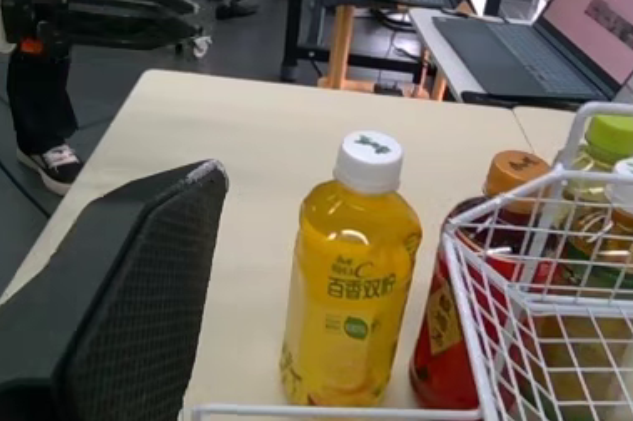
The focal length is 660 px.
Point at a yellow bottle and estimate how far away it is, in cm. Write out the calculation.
Position in the image: (346, 284)
Edges: (292, 262), (411, 277)
Apparent size = sqrt((411 - 292)^2 + (277 - 262)^2) = 120 px
Actual size: about 5.8 cm
Distance from the camera = focal length * actual size / apparent size = 660 * 5.8 / 120 = 31.9 cm
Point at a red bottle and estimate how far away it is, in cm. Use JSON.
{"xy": [445, 338], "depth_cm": 33.5}
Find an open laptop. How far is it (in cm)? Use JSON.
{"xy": [598, 19], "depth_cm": 112.7}
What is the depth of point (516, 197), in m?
0.210
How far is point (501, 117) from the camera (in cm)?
70.5
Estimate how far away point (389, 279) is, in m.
0.309
